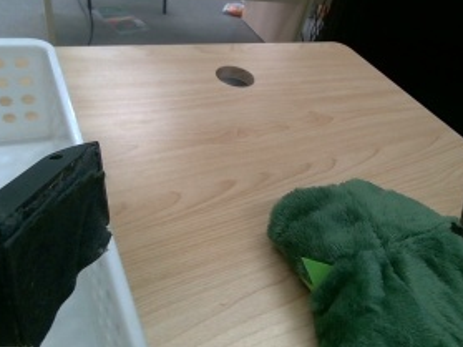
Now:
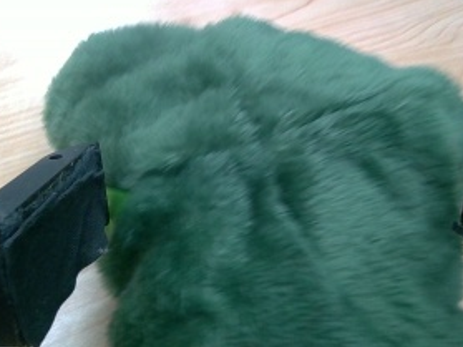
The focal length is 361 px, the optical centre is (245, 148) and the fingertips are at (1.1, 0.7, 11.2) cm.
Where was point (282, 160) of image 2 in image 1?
[393, 255]
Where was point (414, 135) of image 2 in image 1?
[449, 248]
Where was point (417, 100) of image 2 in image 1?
[449, 233]
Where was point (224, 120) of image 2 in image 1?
[368, 237]
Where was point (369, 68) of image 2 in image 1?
[426, 215]
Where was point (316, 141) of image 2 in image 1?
[407, 249]
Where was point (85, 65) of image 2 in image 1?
[297, 204]
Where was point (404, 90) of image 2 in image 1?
[443, 228]
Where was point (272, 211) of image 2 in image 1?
[391, 276]
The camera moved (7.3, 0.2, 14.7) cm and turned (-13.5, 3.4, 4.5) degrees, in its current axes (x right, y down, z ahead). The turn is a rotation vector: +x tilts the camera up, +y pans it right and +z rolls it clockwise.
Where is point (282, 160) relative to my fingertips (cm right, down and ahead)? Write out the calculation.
Same point in image 1: (393, 255)
Lens distortion: small
Without the rotation = (393, 255) rotated by (13.5, -3.4, -4.5) degrees = (368, 155)
Parallax in x = 368 - 282 = 86 px
Pixels from centre = 368 - 245 = 123 px
Depth = (focal length × move right - pixels from centre × move ahead) / parallax = (361 × 7.3 - 123 × 14.7) / 86 = (2635.3 - 1808.1) / 86 = 827.2 / 86 = 9.6 cm
Right of the camera = (x - centre x) × depth / focal length = (282 - 245) × 9.6 / 361 = 1.0 cm
Down from the camera = (y - centre y) × depth / focal length = (160 - 148) × 9.6 / 361 = 0.3 cm
Offset = (right, down, depth) - fingertips = (1.0, 0.3, 9.6) - (1.1, 0.7, 11.2) = (-0.1, -0.4, -1.6) cm
Would the fingertips close on that exact spot? yes
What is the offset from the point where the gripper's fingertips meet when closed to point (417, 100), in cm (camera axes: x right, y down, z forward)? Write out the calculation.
Same point in image 1: (449, 233)
Lens distortion: small
Without the rotation = (449, 233) rotated by (13.5, -3.4, -4.5) degrees = (420, 131)
Parallax in y = 131 - 100 = 31 px
Pixels from centre = 131 - 148 = -17 px
Depth = (focal length × move down - pixels from centre × move ahead) / parallax = (361 × 0.2 - (-17) × 14.7) / 31 = (72.2 - (-249.9)) / 31 = 322.1 / 31 = 10.4 cm
Right of the camera = (x - centre x) × depth / focal length = (417 - 245) × 10.4 / 361 = 5.0 cm
Down from the camera = (y - centre y) × depth / focal length = (100 - 148) × 10.4 / 361 = -1.4 cm
Offset = (right, down, depth) - fingertips = (5.0, -1.4, 10.4) - (1.1, 0.7, 11.2) = (3.9, -2.1, -0.8) cm
Would the fingertips close on that exact spot? no
